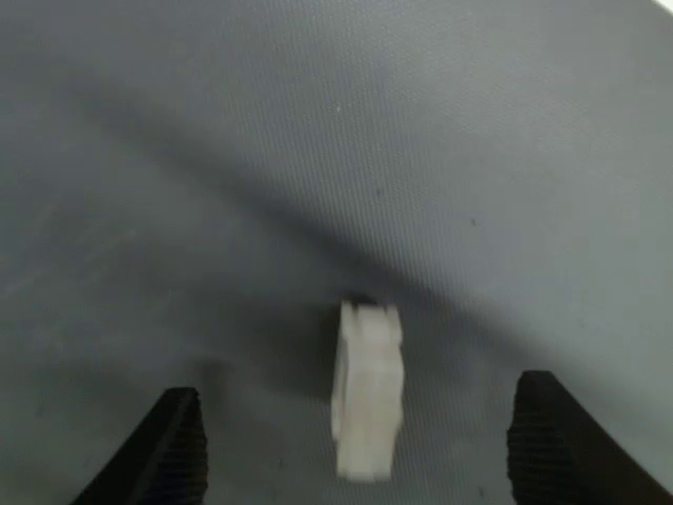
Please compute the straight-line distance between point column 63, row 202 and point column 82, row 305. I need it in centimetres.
About 2.2 centimeters.
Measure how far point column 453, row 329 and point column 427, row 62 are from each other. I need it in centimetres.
About 5.4 centimeters.
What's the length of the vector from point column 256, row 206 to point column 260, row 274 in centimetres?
About 1.4 centimeters.
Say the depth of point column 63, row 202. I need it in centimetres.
About 12.6 centimeters.
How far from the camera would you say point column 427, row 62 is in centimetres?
About 11.8 centimeters.
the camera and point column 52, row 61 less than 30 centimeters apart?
Yes.
